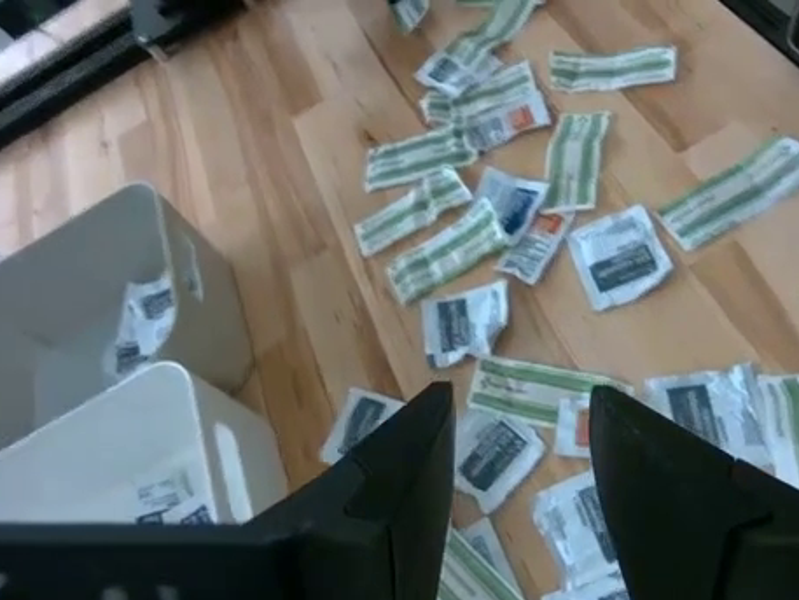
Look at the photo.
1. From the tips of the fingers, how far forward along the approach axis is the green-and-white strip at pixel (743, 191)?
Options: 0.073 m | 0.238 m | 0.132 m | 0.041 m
0.238 m
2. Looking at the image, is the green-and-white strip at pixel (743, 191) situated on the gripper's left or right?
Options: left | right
right
